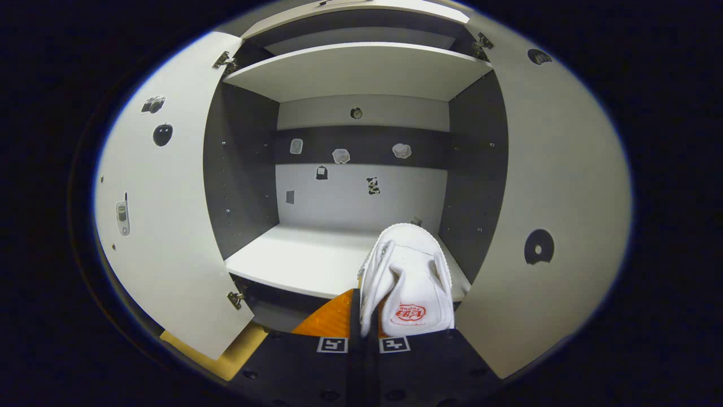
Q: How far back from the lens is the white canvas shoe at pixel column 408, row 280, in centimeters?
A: about 12.4 cm
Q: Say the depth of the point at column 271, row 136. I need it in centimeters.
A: about 44.1 cm
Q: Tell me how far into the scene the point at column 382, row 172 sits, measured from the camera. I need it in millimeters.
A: about 462 mm
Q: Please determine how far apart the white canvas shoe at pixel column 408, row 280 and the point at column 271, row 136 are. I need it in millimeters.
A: about 528 mm
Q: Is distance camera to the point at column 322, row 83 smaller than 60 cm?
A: yes
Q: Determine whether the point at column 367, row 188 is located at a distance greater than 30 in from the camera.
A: no
